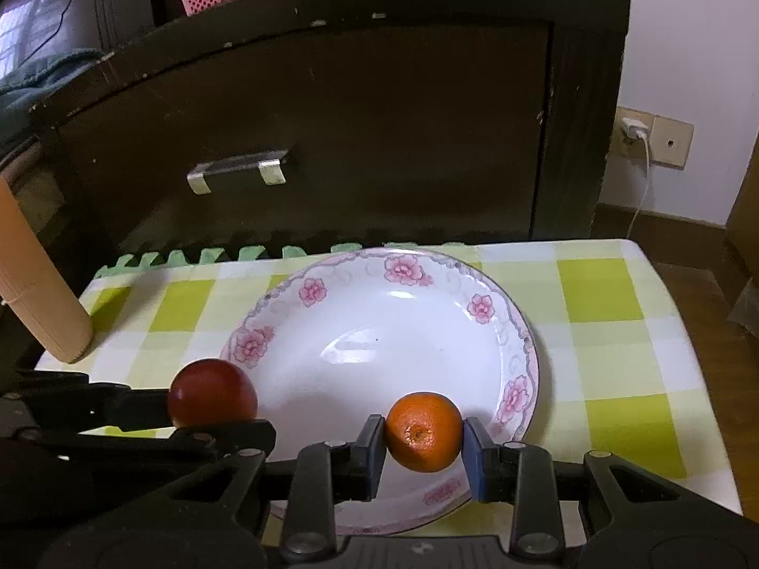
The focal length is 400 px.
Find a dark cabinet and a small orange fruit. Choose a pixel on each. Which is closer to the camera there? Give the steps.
Dark cabinet: at (339, 126), depth ≈ 24.1 cm
Small orange fruit: at (425, 431), depth ≈ 13.3 cm
Depths: 13.3 < 24.1
Closer: small orange fruit
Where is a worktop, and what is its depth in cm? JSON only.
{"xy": [603, 306], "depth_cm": 25.0}
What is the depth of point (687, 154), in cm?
53.5
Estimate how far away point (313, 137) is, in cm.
25.0
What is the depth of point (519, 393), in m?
0.191
